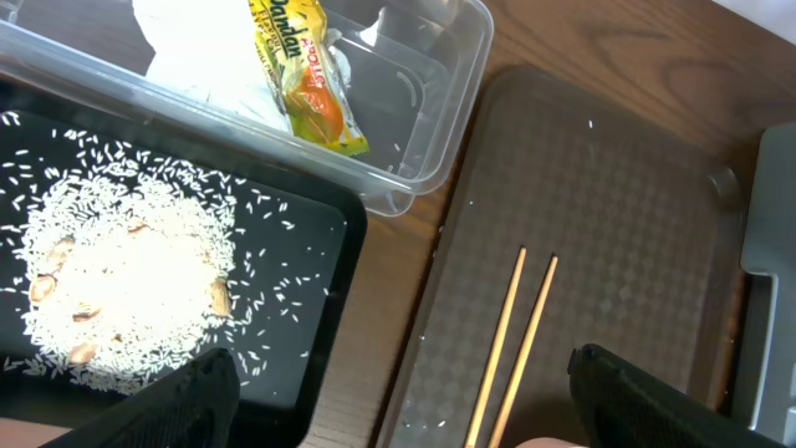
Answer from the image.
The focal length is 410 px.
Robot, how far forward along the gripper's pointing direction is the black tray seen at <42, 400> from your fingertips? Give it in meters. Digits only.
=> 0.11
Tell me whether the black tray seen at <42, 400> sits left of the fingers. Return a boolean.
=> true
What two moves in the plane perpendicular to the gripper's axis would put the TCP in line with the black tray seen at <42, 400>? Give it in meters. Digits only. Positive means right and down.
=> [-0.23, 0.15]
